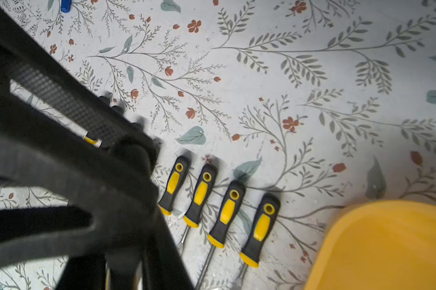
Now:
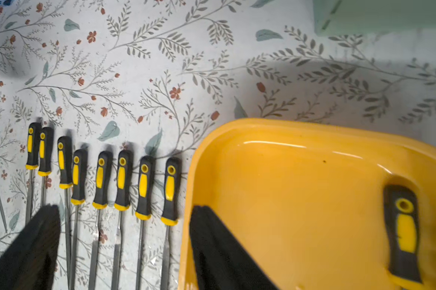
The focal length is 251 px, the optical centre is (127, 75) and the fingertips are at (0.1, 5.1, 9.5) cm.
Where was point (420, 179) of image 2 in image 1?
out of view
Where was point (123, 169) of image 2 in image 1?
[206, 185]
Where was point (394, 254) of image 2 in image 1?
out of view
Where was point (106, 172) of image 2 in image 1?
[181, 180]
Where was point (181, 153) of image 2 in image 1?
[281, 192]
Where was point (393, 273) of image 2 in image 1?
out of view
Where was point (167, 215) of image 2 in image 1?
[248, 253]
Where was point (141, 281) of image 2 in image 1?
out of view
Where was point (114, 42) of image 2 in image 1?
[221, 41]
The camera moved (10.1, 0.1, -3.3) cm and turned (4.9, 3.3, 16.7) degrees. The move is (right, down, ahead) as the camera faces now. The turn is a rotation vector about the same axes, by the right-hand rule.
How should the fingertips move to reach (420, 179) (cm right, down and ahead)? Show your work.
Same point in image 1: out of view, so can't triangulate
Estimated depth: about 18.0 cm
Right of the camera: about 21.1 cm
Down from the camera: about 7.0 cm
Offset = (right, down, depth) - fingertips = (21.1, 7.0, 18.0) - (0.1, 5.1, 9.5) = (21.0, 1.9, 8.5) cm
Would closing now pinch that exact spot? no
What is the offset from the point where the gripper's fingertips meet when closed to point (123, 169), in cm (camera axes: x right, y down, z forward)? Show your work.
Same point in image 1: (206, 185)
Lens distortion: small
Without the rotation = (206, 185) rotated by (-4.9, -3.3, -16.7) degrees = (225, 183)
Parallax in x = 225 - 123 = 102 px
Pixels from centre = 225 - 127 = 98 px
Depth = (focal length * move right - pixels from centre * move ahead) / parallax = (251 * 10.1 - 98 * (-3.3)) / 102 = (2535.1 - (-323.4)) / 102 = 2858.5 / 102 = 28.0 cm
Right of the camera: about -0.4 cm
Down from the camera: about 9.8 cm
Offset = (right, down, depth) - fingertips = (-0.4, 9.8, 28.0) - (0.1, 5.1, 9.5) = (-0.5, 4.7, 18.5) cm
Would closing now pinch that exact spot? no
